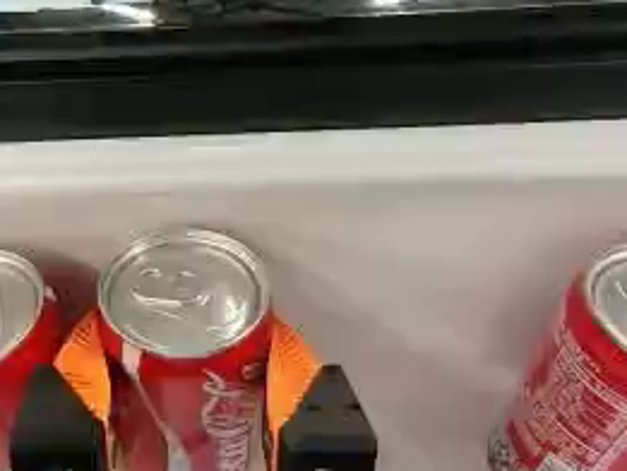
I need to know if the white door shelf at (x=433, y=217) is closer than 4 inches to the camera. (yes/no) No.
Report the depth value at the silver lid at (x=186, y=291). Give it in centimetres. Around 16.8 centimetres.
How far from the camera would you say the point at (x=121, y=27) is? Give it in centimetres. Around 15.0 centimetres.
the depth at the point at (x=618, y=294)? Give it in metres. 0.189 metres from the camera.
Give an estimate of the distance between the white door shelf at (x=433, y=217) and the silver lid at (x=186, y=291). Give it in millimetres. About 79 millimetres.
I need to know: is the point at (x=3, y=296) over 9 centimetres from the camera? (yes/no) Yes.
